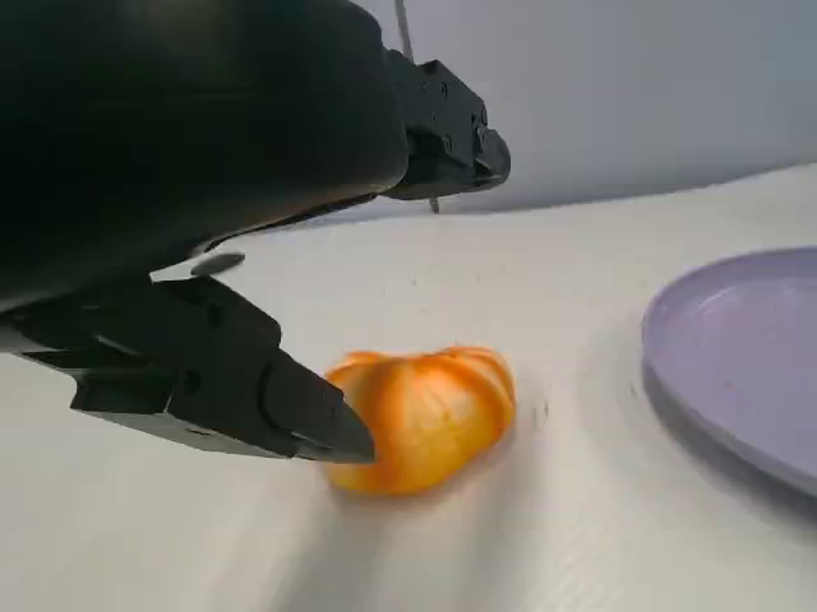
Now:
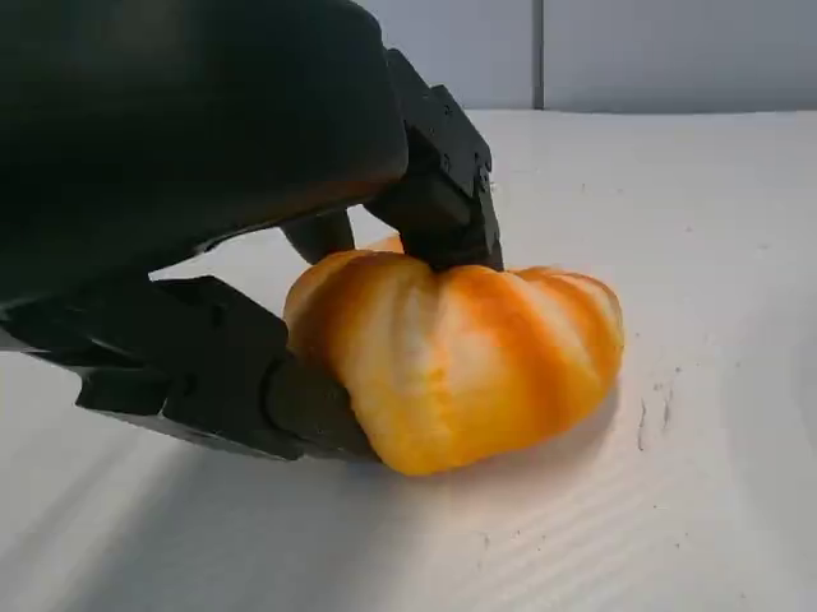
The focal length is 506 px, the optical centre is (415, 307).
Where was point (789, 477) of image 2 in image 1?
[619, 426]
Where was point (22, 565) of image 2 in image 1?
[174, 579]
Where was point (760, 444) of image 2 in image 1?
[604, 412]
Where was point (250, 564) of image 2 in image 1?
[330, 539]
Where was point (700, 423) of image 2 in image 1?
[572, 408]
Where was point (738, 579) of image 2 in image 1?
[597, 479]
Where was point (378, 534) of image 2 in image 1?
[403, 506]
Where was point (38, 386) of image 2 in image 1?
[118, 476]
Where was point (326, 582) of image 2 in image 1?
[380, 536]
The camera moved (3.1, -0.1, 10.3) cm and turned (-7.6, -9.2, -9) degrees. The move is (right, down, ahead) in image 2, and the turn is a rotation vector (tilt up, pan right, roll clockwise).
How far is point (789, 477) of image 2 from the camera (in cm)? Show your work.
In image 1: (619, 426)
Lens distortion: small
With the camera's turn undone = (619, 426) rotated by (7.6, 9.2, 9) degrees = (696, 402)
Parallax in x = 696 - 789 = -93 px
Pixels from centre = 696 - 415 = 281 px
Depth = (focal length * move right - pixels from centre * move ahead) / parallax = (506 * 3.1 - 281 * 10.3) / (-93) = (1568.6 - 2894.3) / (-93) = -1325.7 / (-93) = 14.3 cm
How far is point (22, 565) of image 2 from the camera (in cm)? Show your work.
In image 1: (174, 579)
Lens distortion: small
With the camera's turn undone = (174, 579) rotated by (7.6, 9.2, 9) degrees = (247, 455)
Parallax in x = 247 - 22 = 225 px
Pixels from centre = 247 - 415 = -168 px
Depth = (focal length * move right - pixels from centre * move ahead) / parallax = (506 * 3.1 - (-168) * 10.3) / 225 = (1568.6 - (-1730.4)) / 225 = 3299 / 225 = 14.7 cm
